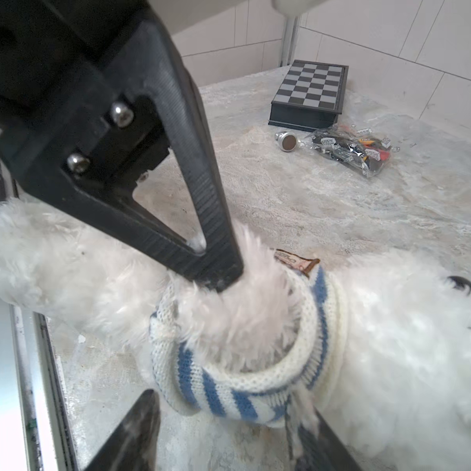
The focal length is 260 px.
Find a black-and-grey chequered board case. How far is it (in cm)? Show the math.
Pixel: (307, 100)
Edge pixels: (277, 90), (343, 100)
Apparent size = √((343 - 277)² + (100 - 90)²) = 67 px
True size ≈ 12.4 cm
Depth = focal length · true size / apparent size = 260 · 12.4 / 67 = 48.1 cm
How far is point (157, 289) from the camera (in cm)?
12.5
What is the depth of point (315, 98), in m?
0.499
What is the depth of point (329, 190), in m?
0.389
